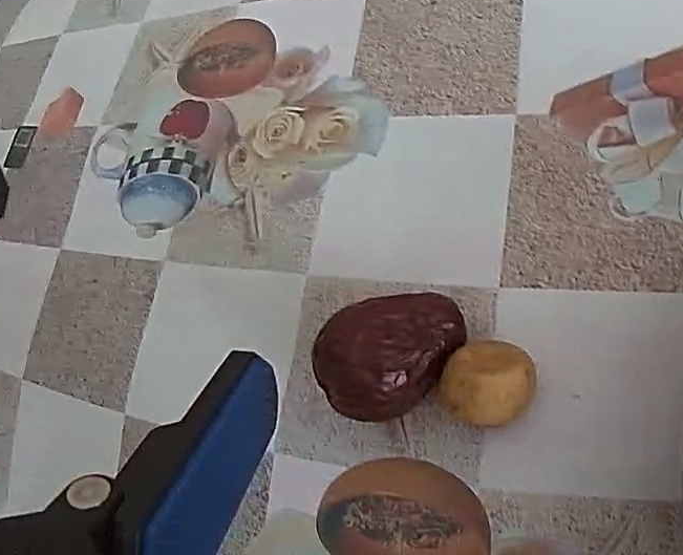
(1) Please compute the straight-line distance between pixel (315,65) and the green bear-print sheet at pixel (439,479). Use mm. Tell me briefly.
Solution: I don't see a green bear-print sheet.
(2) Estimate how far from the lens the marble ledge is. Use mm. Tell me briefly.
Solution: I don't see any marble ledge in this image.
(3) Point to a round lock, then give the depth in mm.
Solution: The camera can't see the round lock from here.
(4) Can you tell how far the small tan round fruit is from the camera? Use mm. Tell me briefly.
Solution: That's 163 mm.
